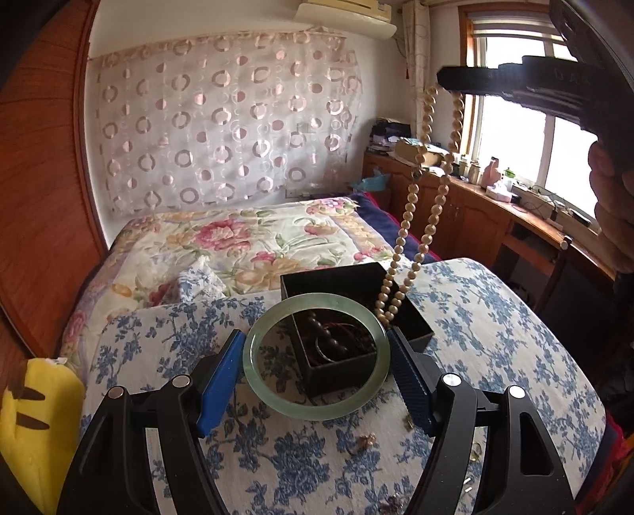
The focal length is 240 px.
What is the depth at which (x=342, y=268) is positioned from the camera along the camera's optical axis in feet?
0.97

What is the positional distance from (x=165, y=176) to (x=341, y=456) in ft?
6.88

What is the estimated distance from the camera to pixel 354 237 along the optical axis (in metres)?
1.10

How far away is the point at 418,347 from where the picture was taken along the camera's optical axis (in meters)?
0.22

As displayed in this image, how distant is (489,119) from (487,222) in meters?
1.04

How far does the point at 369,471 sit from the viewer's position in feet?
0.50

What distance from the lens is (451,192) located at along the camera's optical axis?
1.33 m

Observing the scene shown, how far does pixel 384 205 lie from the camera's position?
74.77 inches

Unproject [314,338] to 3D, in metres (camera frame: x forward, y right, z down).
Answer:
(0.259, -0.002, 0.075)

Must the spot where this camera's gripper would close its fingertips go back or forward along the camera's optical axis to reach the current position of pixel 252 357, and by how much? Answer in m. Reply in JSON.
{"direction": "back", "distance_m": 0.020}

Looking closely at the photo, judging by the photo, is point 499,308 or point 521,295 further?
point 521,295

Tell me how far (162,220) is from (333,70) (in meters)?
1.77

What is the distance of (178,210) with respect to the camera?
5.848 feet

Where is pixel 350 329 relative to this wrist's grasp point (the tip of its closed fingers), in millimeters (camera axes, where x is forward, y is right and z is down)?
(141, 39, 33)

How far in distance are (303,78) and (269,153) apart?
0.73 metres

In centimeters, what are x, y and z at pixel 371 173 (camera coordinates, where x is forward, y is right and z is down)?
(208.3, 50.1, -88.5)

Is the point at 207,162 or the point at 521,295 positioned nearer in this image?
the point at 521,295

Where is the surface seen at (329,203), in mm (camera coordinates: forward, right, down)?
(1416, 79, -396)

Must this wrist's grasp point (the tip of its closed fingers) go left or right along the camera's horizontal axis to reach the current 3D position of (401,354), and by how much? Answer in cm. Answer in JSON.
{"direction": "right", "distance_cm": 3.6}

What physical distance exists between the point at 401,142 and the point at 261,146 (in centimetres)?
113.0

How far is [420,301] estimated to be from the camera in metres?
0.33

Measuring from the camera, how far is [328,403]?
21.0cm

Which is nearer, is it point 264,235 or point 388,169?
point 264,235

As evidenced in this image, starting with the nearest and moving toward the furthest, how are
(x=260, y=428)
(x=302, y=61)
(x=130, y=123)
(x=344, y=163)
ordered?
1. (x=260, y=428)
2. (x=130, y=123)
3. (x=302, y=61)
4. (x=344, y=163)

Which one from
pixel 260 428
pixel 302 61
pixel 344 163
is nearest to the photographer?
pixel 260 428

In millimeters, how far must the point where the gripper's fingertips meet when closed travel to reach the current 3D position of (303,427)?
123

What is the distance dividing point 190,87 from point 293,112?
875 mm
